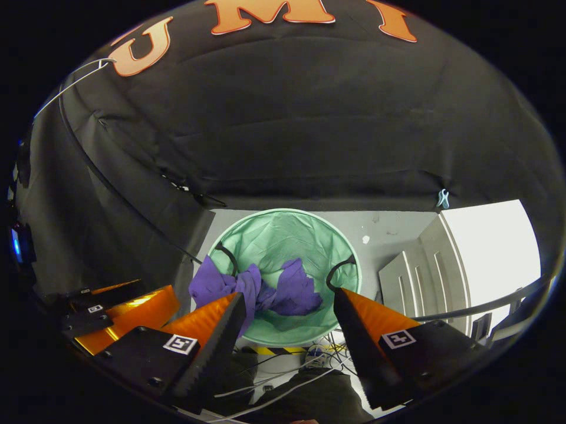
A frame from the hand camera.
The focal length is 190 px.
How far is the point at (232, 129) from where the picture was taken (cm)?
63.4 cm

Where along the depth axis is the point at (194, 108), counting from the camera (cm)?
53.6 cm

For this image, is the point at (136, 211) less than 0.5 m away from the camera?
Nope

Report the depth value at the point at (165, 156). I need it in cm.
74.2 cm

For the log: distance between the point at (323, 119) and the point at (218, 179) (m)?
0.579 m

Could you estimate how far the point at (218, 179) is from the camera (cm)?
87.9 cm

